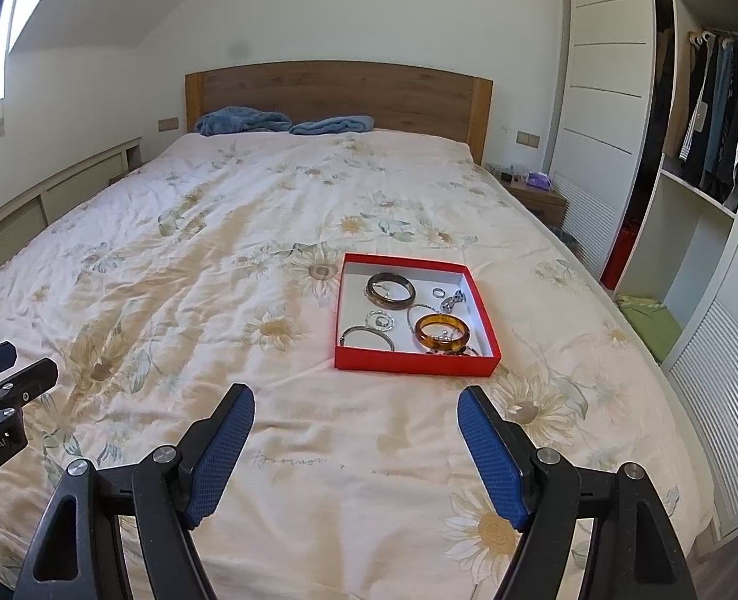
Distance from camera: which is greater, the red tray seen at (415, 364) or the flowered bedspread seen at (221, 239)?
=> The flowered bedspread is the more distant one.
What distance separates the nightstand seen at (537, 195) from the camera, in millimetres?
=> About 1613 millimetres from the camera.
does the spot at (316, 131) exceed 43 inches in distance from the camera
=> Yes.
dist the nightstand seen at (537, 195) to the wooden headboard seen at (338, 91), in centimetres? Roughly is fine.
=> Straight line: 128 centimetres.
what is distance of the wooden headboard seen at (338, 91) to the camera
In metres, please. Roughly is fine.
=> Roughly 1.60 metres from the viewpoint.
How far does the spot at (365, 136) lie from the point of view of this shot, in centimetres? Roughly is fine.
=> About 140 centimetres.
